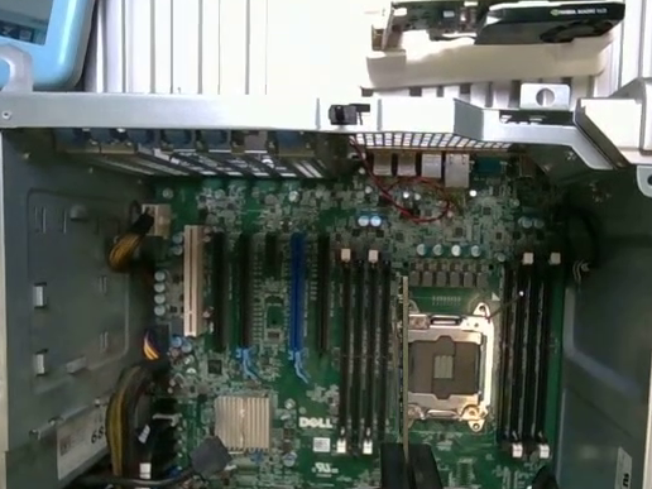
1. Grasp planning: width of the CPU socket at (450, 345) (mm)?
roughly 66 millimetres
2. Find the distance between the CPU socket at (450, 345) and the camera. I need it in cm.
Its depth is about 39.0 centimetres.
